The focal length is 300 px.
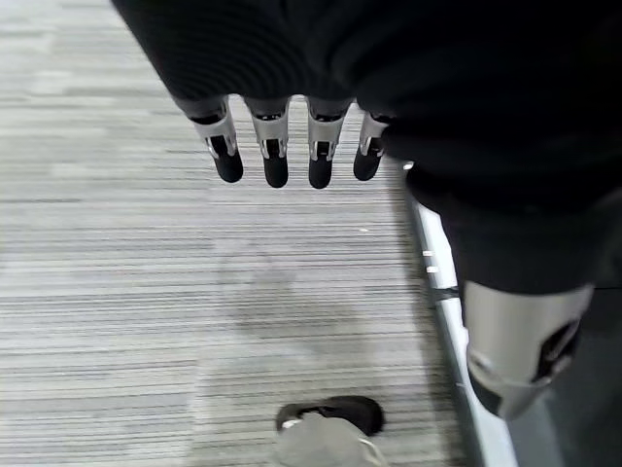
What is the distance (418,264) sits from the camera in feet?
2.21

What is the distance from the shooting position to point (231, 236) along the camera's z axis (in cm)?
66.3

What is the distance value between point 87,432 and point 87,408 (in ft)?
0.12

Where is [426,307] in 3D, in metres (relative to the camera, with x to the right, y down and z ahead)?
(0.227, 0.120, 0.634)

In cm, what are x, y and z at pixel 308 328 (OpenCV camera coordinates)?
(-1.8, 15.4, 59.9)

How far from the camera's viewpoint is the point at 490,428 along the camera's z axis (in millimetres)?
419

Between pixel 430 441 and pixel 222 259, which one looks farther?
pixel 222 259

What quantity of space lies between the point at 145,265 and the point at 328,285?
0.38 metres

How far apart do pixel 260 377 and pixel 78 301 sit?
1.250 ft

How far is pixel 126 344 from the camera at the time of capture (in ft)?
1.84

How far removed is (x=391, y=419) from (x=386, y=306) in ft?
0.67

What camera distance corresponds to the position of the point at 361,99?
0.06 metres

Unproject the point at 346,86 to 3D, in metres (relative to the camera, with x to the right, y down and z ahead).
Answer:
(0.006, -0.034, 0.062)

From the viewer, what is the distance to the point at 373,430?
0.53 m

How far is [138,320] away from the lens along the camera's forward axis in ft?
1.90

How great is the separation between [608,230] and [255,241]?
2.049ft

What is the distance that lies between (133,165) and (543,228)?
828mm

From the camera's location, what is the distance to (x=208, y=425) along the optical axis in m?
0.52

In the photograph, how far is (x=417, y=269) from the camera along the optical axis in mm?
669

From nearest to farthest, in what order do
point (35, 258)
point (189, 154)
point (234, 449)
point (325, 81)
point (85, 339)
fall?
point (325, 81) < point (234, 449) < point (85, 339) < point (35, 258) < point (189, 154)

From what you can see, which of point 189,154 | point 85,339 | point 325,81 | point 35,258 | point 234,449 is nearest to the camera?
point 325,81

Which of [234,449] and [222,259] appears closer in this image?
[234,449]

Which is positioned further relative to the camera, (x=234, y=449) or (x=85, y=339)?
(x=85, y=339)
